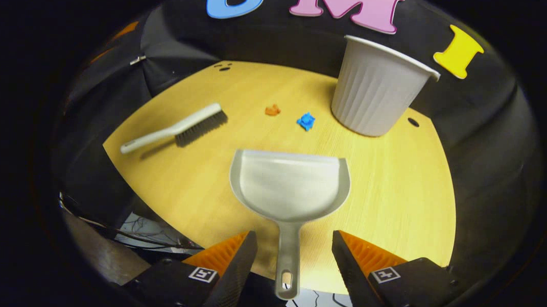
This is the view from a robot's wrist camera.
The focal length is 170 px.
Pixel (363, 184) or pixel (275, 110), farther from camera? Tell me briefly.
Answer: Pixel (275, 110), I'd say.
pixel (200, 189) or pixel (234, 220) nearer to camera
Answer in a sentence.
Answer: Pixel (234, 220) is nearer the lens.
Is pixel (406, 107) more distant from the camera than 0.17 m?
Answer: Yes
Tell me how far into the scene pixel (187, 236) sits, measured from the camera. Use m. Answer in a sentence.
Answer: Pixel (187, 236) sits about 0.212 m away.
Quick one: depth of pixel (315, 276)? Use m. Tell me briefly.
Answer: 0.166 m.
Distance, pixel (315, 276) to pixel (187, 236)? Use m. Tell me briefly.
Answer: Roughly 0.214 m.
